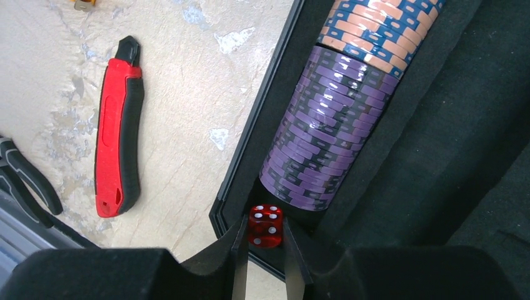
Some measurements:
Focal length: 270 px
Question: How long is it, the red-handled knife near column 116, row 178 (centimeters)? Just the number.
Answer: 15.2

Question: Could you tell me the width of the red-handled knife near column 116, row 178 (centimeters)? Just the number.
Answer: 3.2

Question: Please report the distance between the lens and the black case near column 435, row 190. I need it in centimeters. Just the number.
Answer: 13.6

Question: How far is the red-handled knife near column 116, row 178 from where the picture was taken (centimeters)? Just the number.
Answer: 23.3

